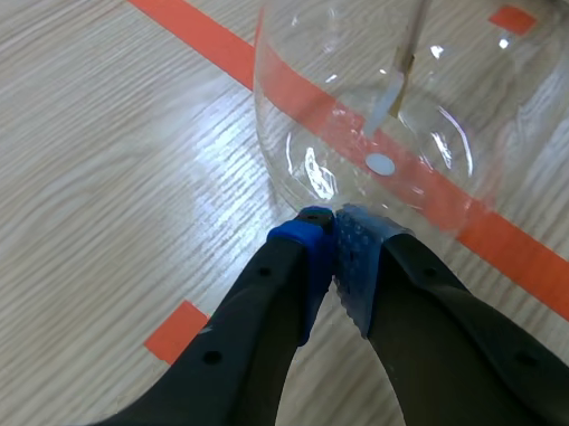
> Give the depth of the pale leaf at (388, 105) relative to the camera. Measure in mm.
The camera is separated from the pale leaf at (388, 105) by 189 millimetres.
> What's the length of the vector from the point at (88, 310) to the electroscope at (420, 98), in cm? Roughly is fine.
In the real scene, the point at (88, 310) and the electroscope at (420, 98) are separated by 16 centimetres, point to point.
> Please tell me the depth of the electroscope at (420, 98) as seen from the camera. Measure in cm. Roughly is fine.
The electroscope at (420, 98) appears at a camera distance of 19 centimetres.
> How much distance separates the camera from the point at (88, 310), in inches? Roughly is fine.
The point at (88, 310) lies at roughly 6 inches from the camera.
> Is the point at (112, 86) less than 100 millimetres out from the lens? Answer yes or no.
No.
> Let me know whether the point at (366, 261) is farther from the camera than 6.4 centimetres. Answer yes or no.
Yes.
